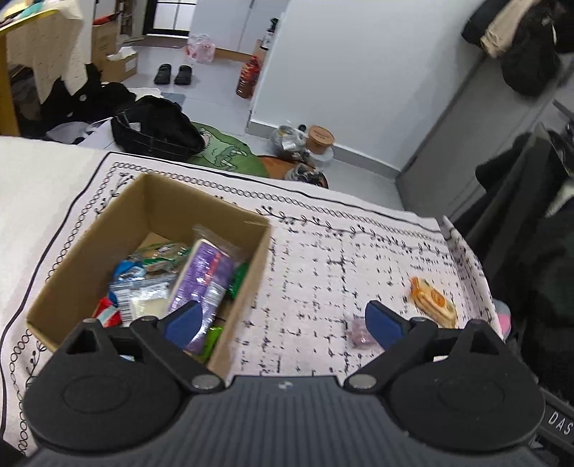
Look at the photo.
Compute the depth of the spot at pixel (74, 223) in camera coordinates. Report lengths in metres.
0.270 metres.
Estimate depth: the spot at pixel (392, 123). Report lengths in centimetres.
118.7 centimetres.
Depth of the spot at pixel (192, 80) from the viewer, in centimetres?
147.4 centimetres.
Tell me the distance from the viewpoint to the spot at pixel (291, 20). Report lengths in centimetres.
83.5 centimetres.
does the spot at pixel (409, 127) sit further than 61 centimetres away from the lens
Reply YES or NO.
YES.
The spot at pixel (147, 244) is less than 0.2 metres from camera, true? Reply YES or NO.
NO.
